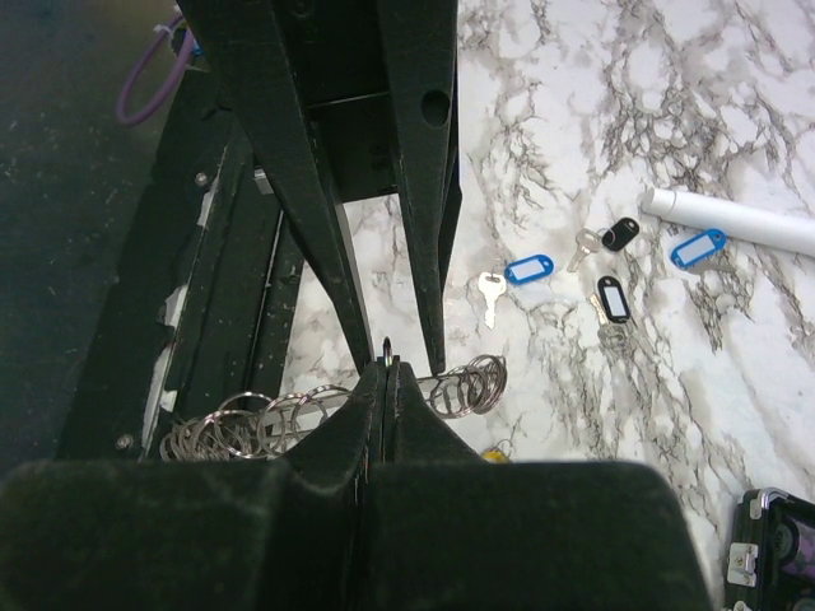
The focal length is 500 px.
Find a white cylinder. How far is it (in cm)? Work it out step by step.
Location: (748, 223)
Endpoints: (726, 235), (733, 203)
Apparent size = √((733 - 726)² + (235 - 203)²) = 33 px
Actual size ≈ 3.1 cm
Depth = focal length · actual size / apparent size = 500 · 3.1 / 33 = 47.0 cm
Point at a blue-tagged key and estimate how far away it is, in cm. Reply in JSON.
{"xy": [532, 267], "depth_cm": 46.1}
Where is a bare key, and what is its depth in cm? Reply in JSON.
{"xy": [490, 283], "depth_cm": 45.3}
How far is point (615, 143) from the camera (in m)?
0.535
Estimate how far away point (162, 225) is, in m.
0.441
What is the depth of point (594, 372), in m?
0.429
